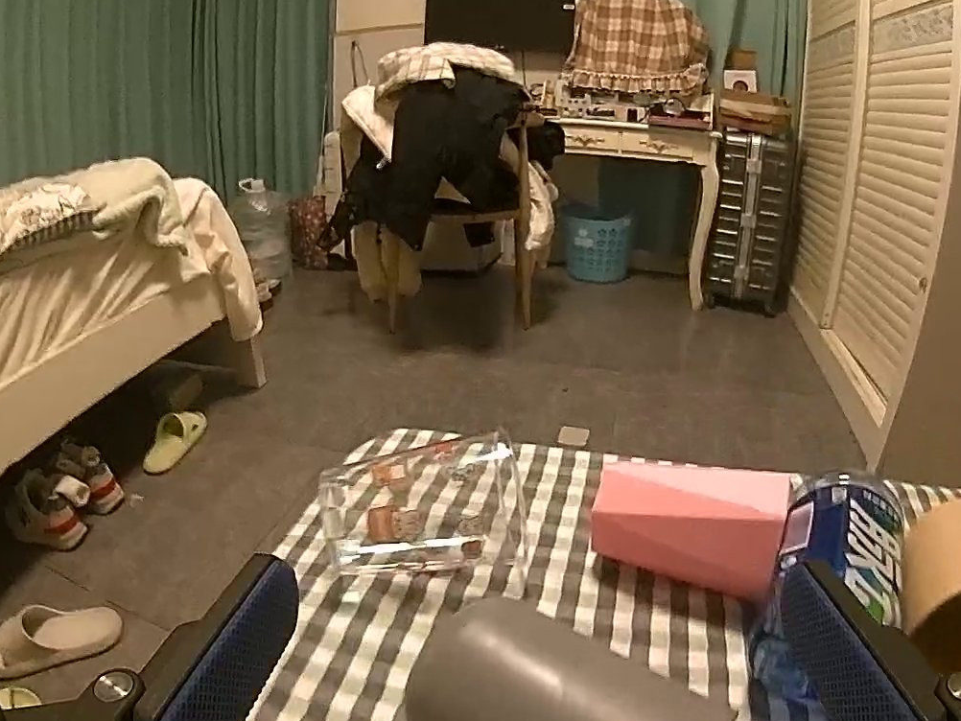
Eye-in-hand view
The real width of the pink box at <705, 526> is roughly 5.6 cm.
The distance between the lens and the pink box at <705, 526> is 26.6 cm.
